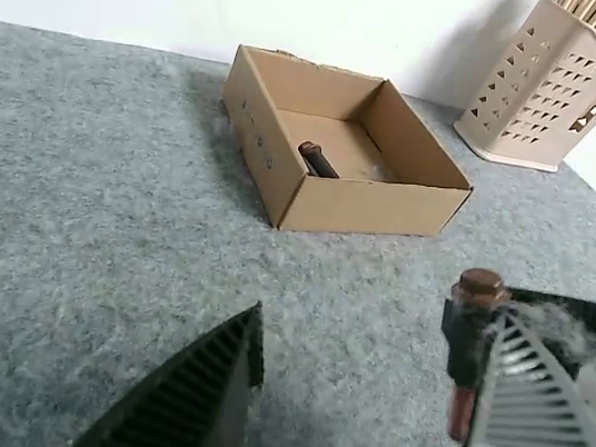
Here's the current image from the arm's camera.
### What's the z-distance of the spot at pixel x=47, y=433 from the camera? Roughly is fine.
~19cm

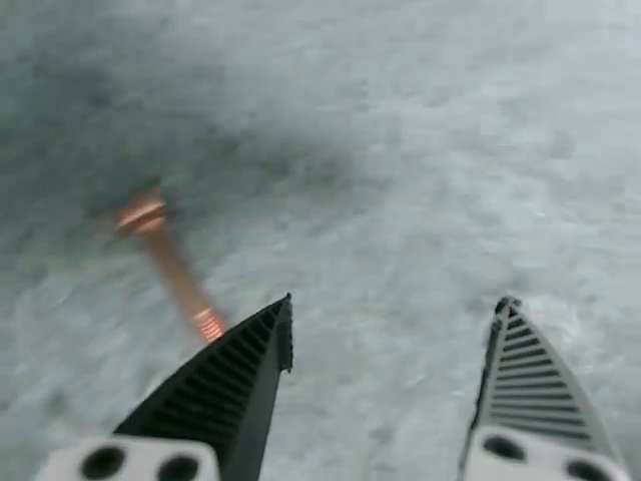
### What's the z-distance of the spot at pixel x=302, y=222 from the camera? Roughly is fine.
~18cm

